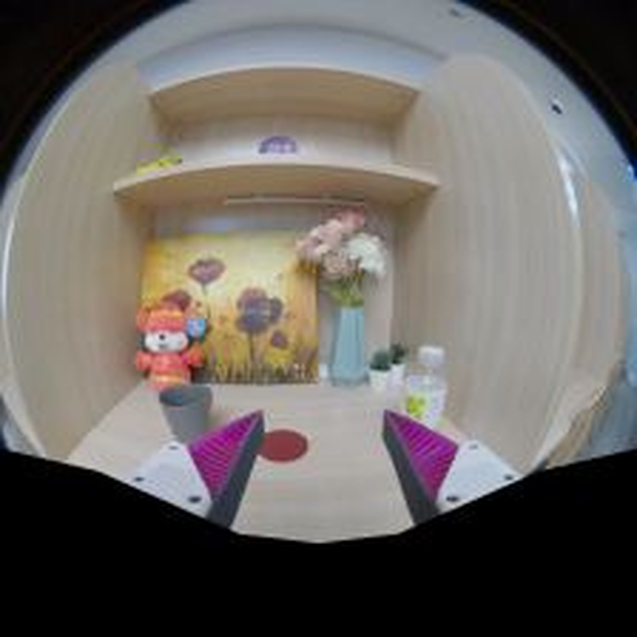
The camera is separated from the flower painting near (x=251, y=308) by sixty-one centimetres.
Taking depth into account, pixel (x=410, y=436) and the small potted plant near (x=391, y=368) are fifty centimetres apart.
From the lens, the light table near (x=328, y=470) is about thirty-two centimetres away.
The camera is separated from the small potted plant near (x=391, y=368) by sixty centimetres.
